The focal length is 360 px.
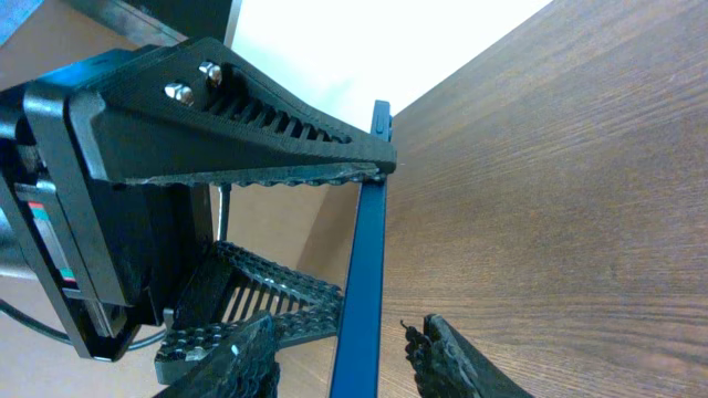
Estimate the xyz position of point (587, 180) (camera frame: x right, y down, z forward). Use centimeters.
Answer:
(19.2, -1.5, 28.8)

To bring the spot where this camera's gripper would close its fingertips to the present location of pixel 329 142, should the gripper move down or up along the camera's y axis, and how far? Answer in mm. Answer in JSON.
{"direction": "up", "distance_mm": 52}

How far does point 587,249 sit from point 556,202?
0.177ft

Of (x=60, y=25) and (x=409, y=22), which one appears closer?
(x=409, y=22)

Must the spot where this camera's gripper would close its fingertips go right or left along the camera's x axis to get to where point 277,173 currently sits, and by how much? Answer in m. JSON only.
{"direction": "left", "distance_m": 0.020}

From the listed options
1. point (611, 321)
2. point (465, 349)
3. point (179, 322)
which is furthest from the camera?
point (611, 321)

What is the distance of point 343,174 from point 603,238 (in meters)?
0.239

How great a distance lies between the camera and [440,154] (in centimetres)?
52.0

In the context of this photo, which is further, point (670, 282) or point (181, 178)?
point (670, 282)

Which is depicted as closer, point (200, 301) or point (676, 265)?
point (200, 301)

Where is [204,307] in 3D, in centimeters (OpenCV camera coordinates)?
(-6.2, 4.6, 15.1)

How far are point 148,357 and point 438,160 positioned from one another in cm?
69.2

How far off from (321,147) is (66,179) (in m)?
0.063

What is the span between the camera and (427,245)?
0.439 metres

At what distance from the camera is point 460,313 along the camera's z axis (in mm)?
340

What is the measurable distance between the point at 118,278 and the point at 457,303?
0.308 metres

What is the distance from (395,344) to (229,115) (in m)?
0.364

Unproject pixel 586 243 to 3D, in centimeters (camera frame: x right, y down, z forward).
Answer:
(17.4, 3.3, 26.3)

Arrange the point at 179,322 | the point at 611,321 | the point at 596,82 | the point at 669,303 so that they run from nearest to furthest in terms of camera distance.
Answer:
the point at 179,322 < the point at 669,303 < the point at 611,321 < the point at 596,82

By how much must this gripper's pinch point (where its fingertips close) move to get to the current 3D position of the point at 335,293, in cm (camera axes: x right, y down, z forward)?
(-0.7, 0.9, 7.0)

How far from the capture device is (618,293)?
22.9 cm

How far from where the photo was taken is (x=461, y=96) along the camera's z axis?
1.791 ft

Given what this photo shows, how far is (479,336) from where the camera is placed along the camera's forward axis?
1.011 feet

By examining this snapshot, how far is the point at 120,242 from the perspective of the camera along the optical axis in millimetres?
103

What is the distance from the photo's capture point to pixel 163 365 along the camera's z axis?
13.0 cm

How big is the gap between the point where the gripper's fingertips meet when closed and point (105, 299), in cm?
7.8

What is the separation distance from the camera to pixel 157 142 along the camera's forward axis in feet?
0.278
